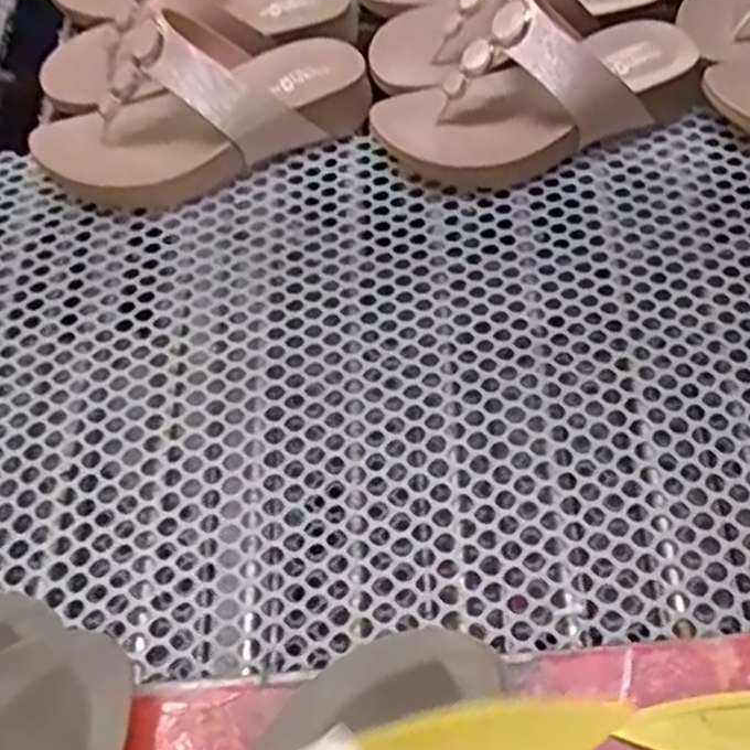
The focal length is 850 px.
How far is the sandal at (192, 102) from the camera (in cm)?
58.6
